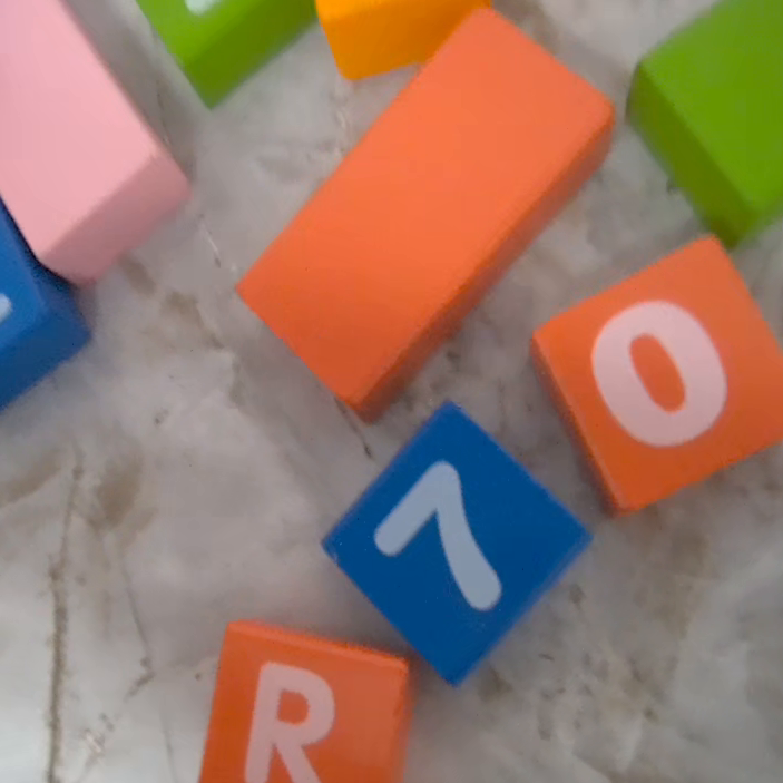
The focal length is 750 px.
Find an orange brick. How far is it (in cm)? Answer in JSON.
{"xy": [662, 363], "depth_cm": 10.7}
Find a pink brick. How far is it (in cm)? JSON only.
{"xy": [90, 182], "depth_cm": 13.3}
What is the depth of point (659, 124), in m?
0.118
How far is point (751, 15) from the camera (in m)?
0.110
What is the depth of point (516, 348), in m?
0.127
